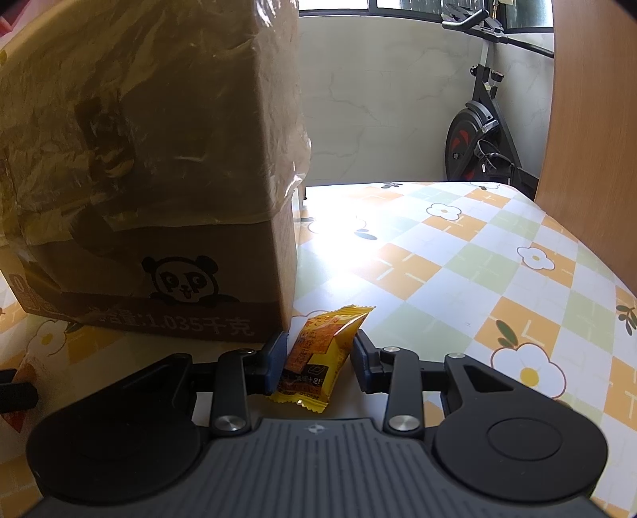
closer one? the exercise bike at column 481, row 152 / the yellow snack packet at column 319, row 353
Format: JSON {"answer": "yellow snack packet"}
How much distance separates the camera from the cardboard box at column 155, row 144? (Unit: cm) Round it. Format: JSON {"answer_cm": 10}
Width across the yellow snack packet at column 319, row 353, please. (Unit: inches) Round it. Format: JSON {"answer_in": 1}
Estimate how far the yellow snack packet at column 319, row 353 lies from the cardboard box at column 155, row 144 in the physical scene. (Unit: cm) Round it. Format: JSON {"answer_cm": 11}
